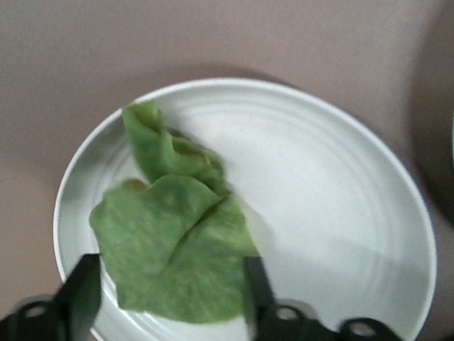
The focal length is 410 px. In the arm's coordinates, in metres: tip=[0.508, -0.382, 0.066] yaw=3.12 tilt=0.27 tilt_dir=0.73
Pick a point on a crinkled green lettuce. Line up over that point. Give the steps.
Crinkled green lettuce: pixel (174, 239)
Where the gripper would land: (195, 229)
Offset right in the picture: about -0.012 m
Offset up in the picture: about -0.007 m
Picture right, in the arm's axes = (cos(yaw), sin(yaw)) = (cos(3.12), sin(3.12)) = (-1.000, 0.022)
Picture up, in the arm's axes = (-sin(yaw), cos(yaw)) = (-0.022, -1.000)
Move = offset right * picture right + offset up * picture up = -0.012 * (-1.000, 0.022) + (-0.007) * (-0.022, -1.000) = (0.012, 0.007) m
Target = tip + move = (0.508, -0.382) + (0.012, 0.007) = (0.520, -0.375) m
Length of the move = sqrt(0.012^2 + 0.007^2) = 0.014 m
Lined up before moving (within 0.02 m)? 0.014 < 0.02, so yes
